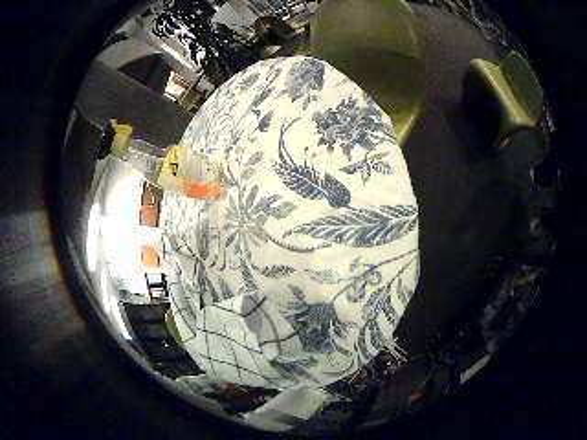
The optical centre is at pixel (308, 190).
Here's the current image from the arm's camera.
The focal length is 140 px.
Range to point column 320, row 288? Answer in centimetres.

The photo places point column 320, row 288 at a depth of 11.2 centimetres.

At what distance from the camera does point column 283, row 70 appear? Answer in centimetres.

Measured from the camera, point column 283, row 70 is 22.3 centimetres away.

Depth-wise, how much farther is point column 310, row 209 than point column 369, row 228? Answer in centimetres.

The additional distance from the camera to point column 310, row 209, beyond point column 369, row 228, is 2.6 centimetres.

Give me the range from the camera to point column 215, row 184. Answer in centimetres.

Point column 215, row 184 lies at roughly 20.3 centimetres from the camera.

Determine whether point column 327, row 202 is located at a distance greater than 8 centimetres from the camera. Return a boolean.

true

